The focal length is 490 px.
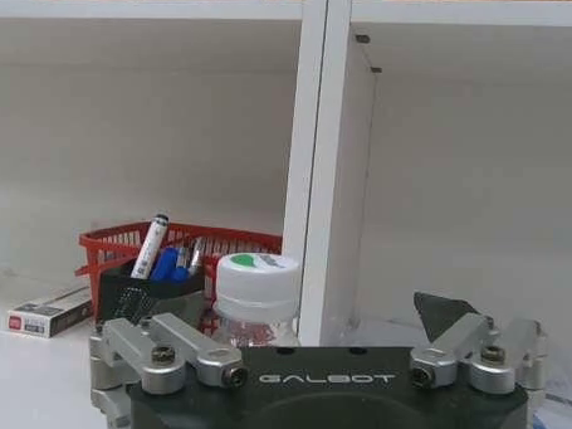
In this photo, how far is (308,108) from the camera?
0.39 meters

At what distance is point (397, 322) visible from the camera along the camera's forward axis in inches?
24.55

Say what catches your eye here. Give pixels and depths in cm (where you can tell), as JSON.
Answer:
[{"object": "bottle", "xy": [257, 286]}, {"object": "white marker", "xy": [150, 245], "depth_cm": 47.1}]

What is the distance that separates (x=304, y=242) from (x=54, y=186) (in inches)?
19.74

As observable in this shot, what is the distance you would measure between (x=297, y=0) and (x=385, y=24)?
0.07 m

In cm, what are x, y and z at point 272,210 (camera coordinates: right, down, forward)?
(-1.8, -0.5, 65.0)

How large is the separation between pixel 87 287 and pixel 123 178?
159mm

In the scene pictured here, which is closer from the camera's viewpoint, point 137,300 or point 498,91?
point 137,300

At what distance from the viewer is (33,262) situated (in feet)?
2.49

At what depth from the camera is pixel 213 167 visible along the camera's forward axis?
667 mm

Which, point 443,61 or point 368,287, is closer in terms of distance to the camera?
point 443,61

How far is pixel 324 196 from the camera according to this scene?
0.39 meters

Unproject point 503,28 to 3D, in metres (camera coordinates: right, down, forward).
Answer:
(0.160, -0.137, 0.354)

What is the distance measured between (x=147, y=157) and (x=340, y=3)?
0.40m

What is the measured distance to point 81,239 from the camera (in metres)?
0.53

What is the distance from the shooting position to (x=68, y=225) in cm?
73.8

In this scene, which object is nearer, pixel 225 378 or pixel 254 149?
pixel 225 378

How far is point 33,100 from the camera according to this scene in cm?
73.5
